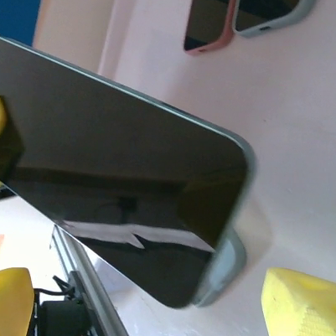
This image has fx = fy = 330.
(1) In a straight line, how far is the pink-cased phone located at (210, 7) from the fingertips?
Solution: roughly 301 millimetres
